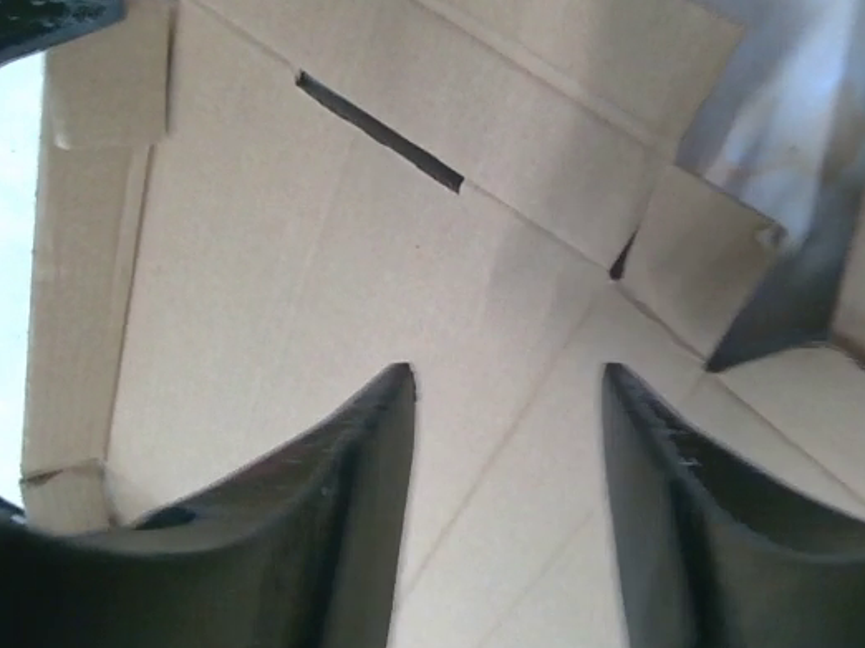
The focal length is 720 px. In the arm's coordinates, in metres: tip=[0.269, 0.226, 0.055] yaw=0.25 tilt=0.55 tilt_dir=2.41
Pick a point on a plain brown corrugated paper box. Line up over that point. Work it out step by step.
Plain brown corrugated paper box: at (309, 270)
Going straight down, the gripper lands at: (559, 300)
Gap right in the picture ≈ -0.075 m
Gap up in the picture ≈ -0.004 m
Picture right, in the arm's axes = (cos(yaw), sin(yaw)) = (cos(0.25), sin(0.25)) = (0.969, 0.247)
Picture up, in the arm's axes = (-sin(yaw), cos(yaw)) = (-0.247, 0.969)
Move = gap right · picture right + gap up · picture up = -0.075 · (0.969, 0.247) + (-0.004) · (-0.247, 0.969) = (-0.072, -0.022) m
Goal = tip + move = (0.269, 0.226) + (-0.072, -0.022) = (0.197, 0.204) m
Length of the move = √((-0.072)² + (-0.022)²) = 0.075 m
Lined up to begin with (within 0.02 m)? 0.075 ≥ 0.02, so no
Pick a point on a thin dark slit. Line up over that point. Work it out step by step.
Thin dark slit: at (309, 85)
Going straight down, the gripper lands at: (559, 300)
Gap right in the picture ≈ -0.068 m
Gap up in the picture ≈ 0.049 m
Picture right, in the arm's axes = (cos(yaw), sin(yaw)) = (cos(0.25), sin(0.25)) = (0.969, 0.247)
Picture up, in the arm's axes = (-sin(yaw), cos(yaw)) = (-0.247, 0.969)
Move = gap right · picture right + gap up · picture up = -0.068 · (0.969, 0.247) + 0.049 · (-0.247, 0.969) = (-0.078, 0.031) m
Goal = tip + move = (0.269, 0.226) + (-0.078, 0.031) = (0.191, 0.257) m
Length of the move = √((-0.078)² + 0.031²) = 0.084 m
Lined up to begin with (within 0.02 m)? 0.084 ≥ 0.02, so no
